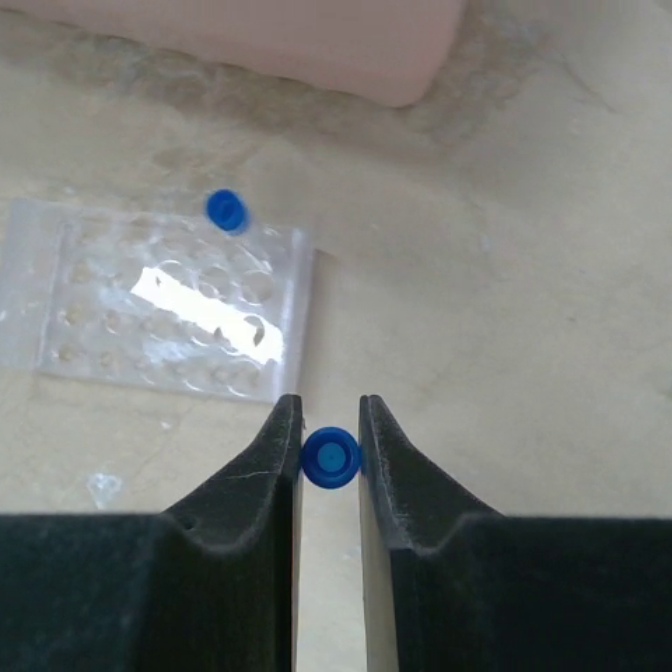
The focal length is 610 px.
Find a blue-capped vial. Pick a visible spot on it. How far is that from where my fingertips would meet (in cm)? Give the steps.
Where the fingertips would meet: at (332, 408), depth ≈ 15.0 cm
Blue-capped vial: at (329, 455), depth ≈ 13.1 cm
Ahead = object depth − fingertip depth = 13.1 − 15.0 = -1.9 cm
Right of the fingertips ≈ 0.0 cm
Down from the fingertips ≈ 0.8 cm
Distance = √(ahead² + right² + down²) = √((-1.9)² + 0.0² + 0.8²) = 2.1 cm
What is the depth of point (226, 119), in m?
0.30
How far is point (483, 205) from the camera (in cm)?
28.7
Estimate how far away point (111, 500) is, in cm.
28.6
